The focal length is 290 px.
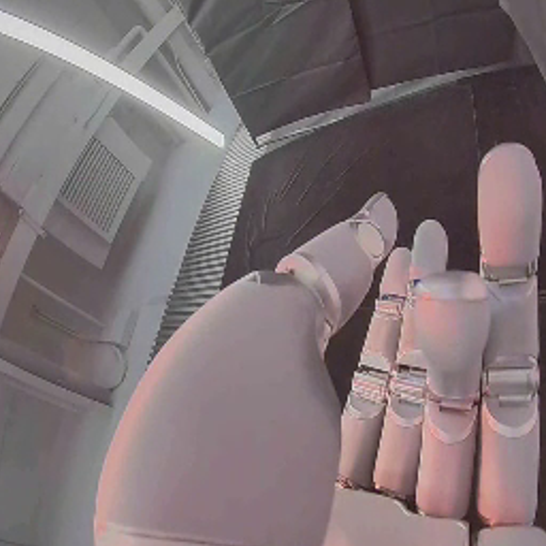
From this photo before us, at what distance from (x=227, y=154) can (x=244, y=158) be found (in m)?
0.243

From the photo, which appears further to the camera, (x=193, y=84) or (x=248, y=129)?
(x=193, y=84)

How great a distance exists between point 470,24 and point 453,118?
0.348 m

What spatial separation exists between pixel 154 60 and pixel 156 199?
1.017 m

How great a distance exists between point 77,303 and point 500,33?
7.725 feet

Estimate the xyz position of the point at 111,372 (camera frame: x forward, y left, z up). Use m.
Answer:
(1.504, 0.935, -0.423)

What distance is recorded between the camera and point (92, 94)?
5.193 feet

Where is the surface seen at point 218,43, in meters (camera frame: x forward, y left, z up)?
(1.227, 0.274, 0.857)

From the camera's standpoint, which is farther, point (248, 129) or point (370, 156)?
point (248, 129)

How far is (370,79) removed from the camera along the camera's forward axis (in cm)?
119.4

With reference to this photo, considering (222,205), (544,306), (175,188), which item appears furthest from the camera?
(175,188)

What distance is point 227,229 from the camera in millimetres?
1432

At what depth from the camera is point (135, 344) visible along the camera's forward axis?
5.094 feet

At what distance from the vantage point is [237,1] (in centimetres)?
105.9

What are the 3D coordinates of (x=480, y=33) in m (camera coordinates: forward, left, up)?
(0.837, -0.779, 0.807)

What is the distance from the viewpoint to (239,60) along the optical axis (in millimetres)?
1277

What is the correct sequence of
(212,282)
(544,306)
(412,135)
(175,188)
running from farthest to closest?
1. (175,188)
2. (212,282)
3. (412,135)
4. (544,306)

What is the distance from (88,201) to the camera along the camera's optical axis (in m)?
1.678

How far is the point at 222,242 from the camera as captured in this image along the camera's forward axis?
1399 millimetres

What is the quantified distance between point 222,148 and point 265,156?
587mm

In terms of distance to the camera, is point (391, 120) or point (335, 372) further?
point (391, 120)

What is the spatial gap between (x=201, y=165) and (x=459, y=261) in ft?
6.384

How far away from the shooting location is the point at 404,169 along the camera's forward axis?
0.940 metres
